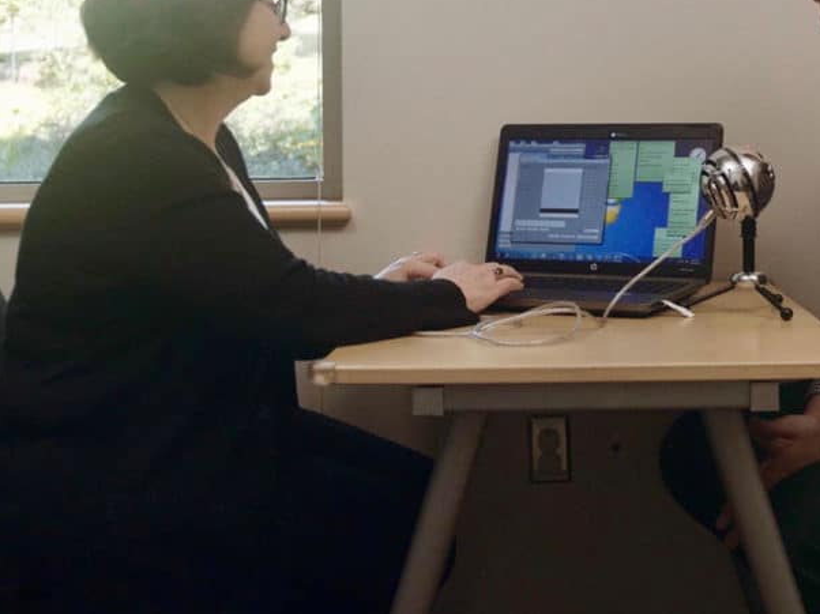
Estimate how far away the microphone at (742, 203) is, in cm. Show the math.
Edges: (722, 146), (709, 300)
Actual span across the line of sight ≈ 24.5 cm
Apparent span = sqrt((722 - 709)^2 + (300 - 146)^2) = 155 px
Focal length ≈ 1180 px
Depth = focal length * actual span / apparent span = 1180 * 24.5 / 155 = 186.5 cm
